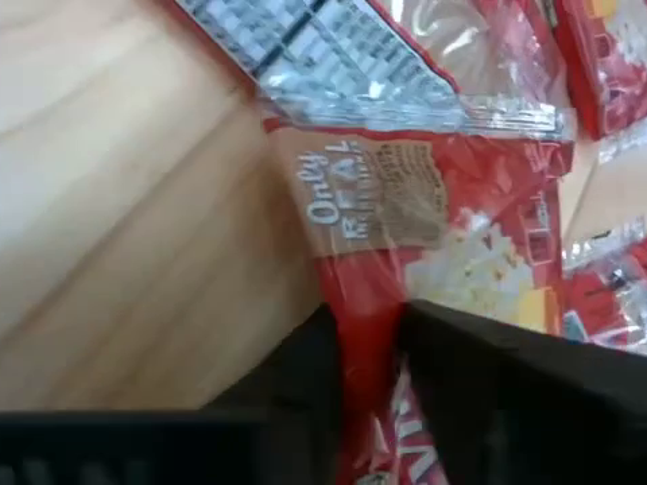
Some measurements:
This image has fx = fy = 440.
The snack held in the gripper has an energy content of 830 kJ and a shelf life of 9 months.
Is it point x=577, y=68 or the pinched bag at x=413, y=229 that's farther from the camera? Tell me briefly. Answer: Of point x=577, y=68 and the pinched bag at x=413, y=229, the camera is farther from point x=577, y=68.
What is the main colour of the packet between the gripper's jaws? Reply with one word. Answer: Red
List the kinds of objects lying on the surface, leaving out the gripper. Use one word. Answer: Packets
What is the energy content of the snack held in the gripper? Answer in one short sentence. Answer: Its energy content is 830 kJ.
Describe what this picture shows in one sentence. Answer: A dark gripper is closing on a shiny snack packet, with more packets lying around it on a pale wooden surface.
